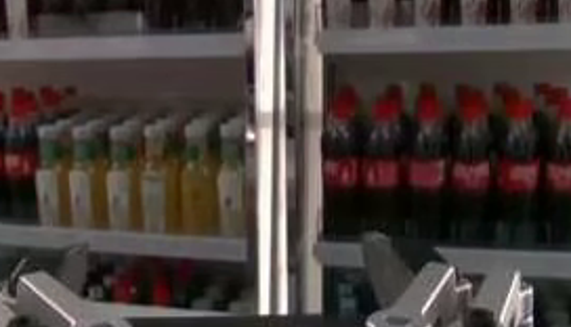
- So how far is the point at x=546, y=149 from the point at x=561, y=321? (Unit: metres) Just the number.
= 0.31
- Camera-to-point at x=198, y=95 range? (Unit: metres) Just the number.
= 1.56
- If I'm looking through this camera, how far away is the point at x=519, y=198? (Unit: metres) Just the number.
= 1.15
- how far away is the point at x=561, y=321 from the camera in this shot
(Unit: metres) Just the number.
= 1.25
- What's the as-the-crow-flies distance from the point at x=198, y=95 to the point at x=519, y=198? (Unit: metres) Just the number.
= 0.73
